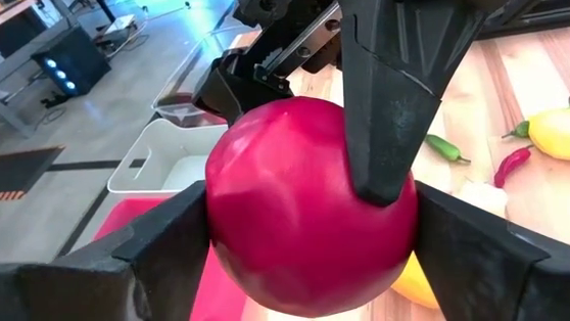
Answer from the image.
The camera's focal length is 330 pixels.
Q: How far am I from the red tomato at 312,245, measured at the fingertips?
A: 30 millimeters in a straight line.
